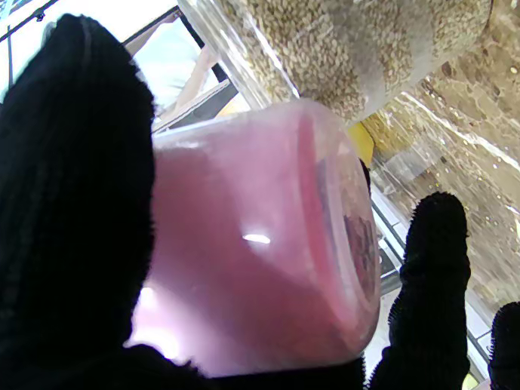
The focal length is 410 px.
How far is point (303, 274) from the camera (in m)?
0.085
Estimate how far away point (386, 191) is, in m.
0.518
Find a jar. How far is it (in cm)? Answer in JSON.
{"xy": [349, 15], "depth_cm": 12.5}
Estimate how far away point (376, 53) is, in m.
0.132
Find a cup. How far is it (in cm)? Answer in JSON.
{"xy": [253, 236], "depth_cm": 8.6}
